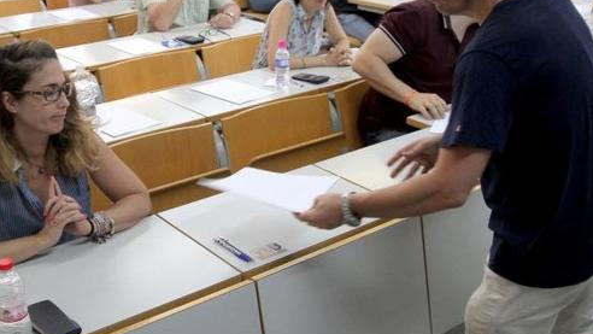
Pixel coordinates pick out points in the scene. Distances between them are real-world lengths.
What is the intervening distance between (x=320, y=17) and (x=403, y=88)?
0.90 metres

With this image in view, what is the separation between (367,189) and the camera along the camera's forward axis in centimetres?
223

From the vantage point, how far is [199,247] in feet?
6.05

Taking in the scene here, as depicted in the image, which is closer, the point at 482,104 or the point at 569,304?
the point at 482,104

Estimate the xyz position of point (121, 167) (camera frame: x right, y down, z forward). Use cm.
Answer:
(-51, 0, 210)

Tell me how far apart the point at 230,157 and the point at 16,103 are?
103cm

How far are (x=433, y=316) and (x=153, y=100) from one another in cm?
153

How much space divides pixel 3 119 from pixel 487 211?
55.5 inches

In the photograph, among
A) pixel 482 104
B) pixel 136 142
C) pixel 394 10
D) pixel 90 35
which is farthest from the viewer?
pixel 90 35

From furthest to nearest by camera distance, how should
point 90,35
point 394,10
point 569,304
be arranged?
1. point 90,35
2. point 394,10
3. point 569,304

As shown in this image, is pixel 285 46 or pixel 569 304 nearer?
pixel 569 304

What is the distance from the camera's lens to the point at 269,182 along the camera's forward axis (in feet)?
6.28

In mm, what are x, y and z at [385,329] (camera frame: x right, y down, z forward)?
(231, 431, 1983)

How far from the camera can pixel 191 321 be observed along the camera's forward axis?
1.59 m

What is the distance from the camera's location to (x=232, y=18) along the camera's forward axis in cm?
429

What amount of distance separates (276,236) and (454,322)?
2.11 feet

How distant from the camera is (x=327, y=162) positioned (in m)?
2.42

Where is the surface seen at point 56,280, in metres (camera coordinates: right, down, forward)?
(-0.57, 0.27, 1.69)

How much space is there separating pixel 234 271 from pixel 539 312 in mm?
703

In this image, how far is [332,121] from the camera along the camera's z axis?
3.13 m

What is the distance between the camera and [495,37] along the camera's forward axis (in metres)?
1.43

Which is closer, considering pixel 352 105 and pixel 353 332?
pixel 353 332

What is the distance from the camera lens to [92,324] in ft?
4.91
